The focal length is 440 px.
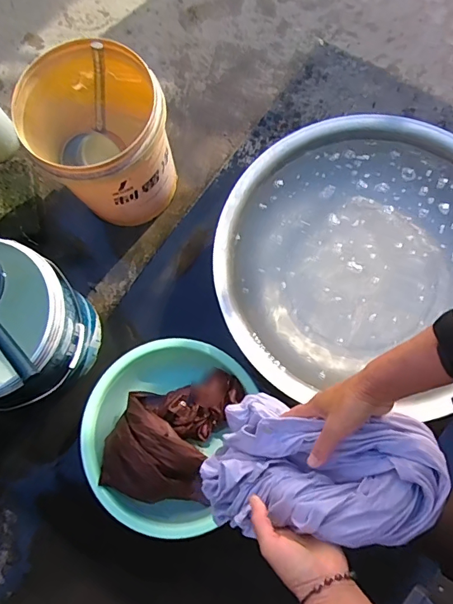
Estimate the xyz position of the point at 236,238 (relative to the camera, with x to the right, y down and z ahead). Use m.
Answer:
(0.022, -0.144, 1.005)

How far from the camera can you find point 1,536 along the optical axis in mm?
1006

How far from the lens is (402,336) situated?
98.8cm

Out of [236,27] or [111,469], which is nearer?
[111,469]

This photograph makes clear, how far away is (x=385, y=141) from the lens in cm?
100.8

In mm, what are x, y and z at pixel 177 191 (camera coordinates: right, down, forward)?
(-132, -293, 1173)

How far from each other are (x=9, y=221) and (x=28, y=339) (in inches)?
17.44

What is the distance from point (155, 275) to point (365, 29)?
897mm

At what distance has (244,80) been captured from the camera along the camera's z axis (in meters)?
1.215

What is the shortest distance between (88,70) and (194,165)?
35.6 cm

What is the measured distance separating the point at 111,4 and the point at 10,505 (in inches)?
53.48

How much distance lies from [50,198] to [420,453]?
1.073 metres

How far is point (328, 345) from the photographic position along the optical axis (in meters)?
1.034

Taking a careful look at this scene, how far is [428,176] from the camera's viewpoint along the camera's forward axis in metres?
0.996

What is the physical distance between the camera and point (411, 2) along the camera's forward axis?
122.0cm

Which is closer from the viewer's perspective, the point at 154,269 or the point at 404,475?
the point at 404,475

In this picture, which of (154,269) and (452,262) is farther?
(154,269)

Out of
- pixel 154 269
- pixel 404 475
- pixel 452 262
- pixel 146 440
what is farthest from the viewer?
pixel 154 269

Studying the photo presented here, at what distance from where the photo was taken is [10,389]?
784 mm

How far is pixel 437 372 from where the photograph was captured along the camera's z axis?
407 millimetres

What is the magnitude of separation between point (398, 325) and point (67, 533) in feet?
3.019

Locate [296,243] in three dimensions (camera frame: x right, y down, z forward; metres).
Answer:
(0.159, -0.133, 1.002)

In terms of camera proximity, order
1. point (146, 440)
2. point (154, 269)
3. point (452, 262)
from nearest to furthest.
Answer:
point (146, 440) → point (452, 262) → point (154, 269)
